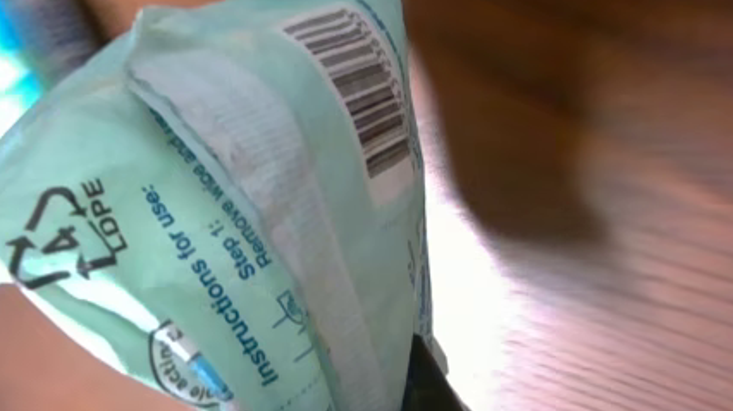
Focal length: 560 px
How far away does the surface at (355, 40) sit from the point where this was shot?
=> about 7.8 centimeters
how far away is the surface at (301, 95) from the camera in this shot
=> about 6.8 centimeters
How far does the surface at (579, 62) lie from the point of view of this shot?
=> about 11.7 centimeters
From where this photo was taken, how far away is the surface at (522, 191)?
=> about 13.3 centimeters
Depth reading at the surface at (563, 95)?
=> about 12.1 centimeters
how far between the surface at (355, 40) and the surface at (522, 191)
=> about 6.9 centimeters
